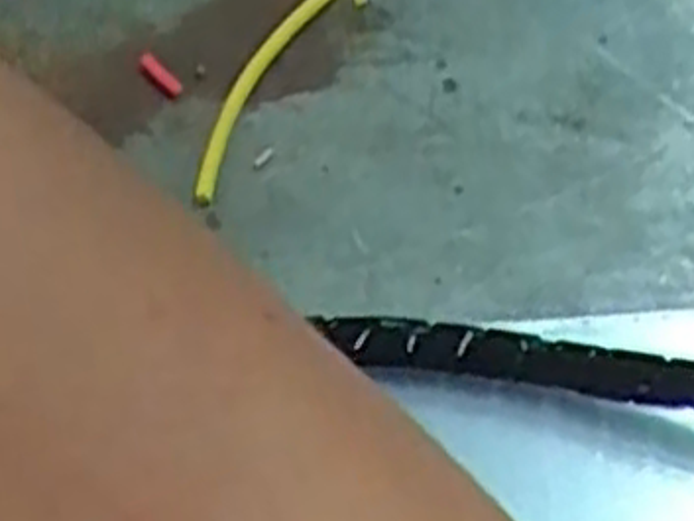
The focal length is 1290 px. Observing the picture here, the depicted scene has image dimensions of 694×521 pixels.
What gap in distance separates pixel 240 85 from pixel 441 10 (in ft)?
0.18

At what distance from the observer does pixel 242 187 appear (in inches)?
11.95

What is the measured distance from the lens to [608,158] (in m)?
0.30

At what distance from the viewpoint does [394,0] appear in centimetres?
32.6

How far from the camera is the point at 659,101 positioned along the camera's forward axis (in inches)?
12.18

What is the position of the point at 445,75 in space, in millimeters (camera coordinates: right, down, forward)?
(24, -45, 316)

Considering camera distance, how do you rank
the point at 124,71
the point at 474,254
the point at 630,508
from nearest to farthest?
the point at 630,508 < the point at 474,254 < the point at 124,71

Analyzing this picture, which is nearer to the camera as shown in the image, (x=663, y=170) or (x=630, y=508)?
(x=630, y=508)

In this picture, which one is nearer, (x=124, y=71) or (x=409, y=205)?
(x=409, y=205)

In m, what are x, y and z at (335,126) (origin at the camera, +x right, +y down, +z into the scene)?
(-0.003, -0.032, 0.307)

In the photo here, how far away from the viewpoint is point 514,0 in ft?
1.07

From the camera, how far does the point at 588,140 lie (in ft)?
1.00

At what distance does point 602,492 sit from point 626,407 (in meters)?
0.02

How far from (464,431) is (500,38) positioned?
0.373ft

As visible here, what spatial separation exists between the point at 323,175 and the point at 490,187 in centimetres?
3.9

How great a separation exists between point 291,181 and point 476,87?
5.0 cm

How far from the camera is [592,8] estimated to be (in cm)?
32.2

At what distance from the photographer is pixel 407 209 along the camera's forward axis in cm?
29.6

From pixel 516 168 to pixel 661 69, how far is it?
0.148 feet

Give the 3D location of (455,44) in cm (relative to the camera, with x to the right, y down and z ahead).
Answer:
(2.7, -5.3, 32.2)

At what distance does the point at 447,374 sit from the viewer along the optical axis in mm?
251

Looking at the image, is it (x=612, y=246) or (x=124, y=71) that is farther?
(x=124, y=71)

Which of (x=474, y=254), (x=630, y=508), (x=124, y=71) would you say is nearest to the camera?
(x=630, y=508)
